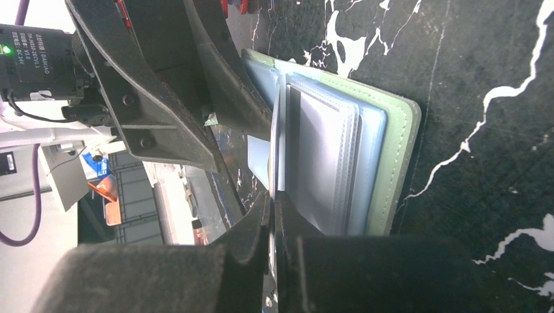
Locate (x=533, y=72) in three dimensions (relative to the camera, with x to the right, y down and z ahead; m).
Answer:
(0.059, -0.020, 0.064)

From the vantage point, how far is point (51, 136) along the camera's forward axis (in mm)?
401

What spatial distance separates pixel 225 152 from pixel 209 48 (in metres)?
0.198

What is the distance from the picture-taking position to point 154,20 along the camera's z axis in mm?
179

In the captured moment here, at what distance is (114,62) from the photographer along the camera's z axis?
15.3cm

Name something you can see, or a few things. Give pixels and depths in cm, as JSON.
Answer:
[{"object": "dark printed label", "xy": [36, 59], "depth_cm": 20.5}]

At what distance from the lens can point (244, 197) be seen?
326mm

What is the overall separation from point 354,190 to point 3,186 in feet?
12.603

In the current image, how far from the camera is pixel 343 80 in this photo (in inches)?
4.69

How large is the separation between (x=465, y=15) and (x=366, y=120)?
0.138 feet

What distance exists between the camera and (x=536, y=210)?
69 millimetres

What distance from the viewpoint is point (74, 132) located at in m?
0.415

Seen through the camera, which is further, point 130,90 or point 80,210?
point 80,210

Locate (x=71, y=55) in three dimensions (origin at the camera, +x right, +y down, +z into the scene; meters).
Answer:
(-0.161, -0.081, 0.218)

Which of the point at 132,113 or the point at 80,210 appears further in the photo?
the point at 80,210

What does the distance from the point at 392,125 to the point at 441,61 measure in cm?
2.4

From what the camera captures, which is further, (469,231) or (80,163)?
(80,163)

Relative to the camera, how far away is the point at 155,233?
7.937ft
